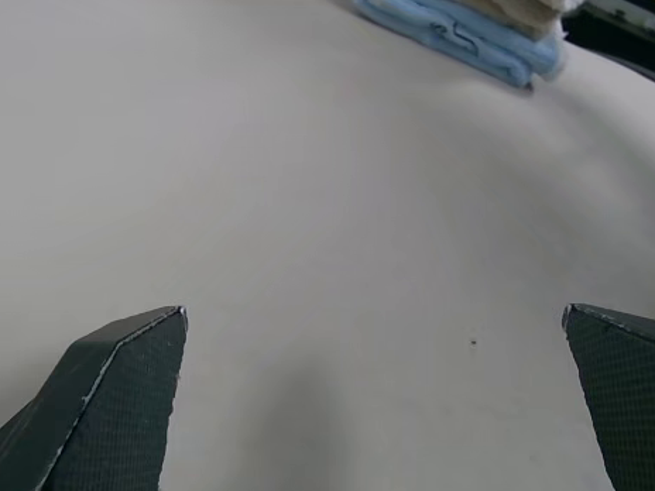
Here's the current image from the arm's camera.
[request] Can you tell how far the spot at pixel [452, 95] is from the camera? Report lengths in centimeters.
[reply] Approximately 36.7 cm.
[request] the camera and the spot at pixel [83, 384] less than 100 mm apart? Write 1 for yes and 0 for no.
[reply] 1
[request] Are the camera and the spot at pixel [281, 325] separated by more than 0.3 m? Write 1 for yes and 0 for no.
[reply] 0
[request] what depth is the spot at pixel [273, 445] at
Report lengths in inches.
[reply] Its depth is about 4.9 in.
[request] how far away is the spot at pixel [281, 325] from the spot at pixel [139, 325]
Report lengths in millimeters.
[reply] The distance is about 71 mm.
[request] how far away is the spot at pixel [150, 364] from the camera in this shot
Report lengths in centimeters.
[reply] Maybe 8.4 cm.
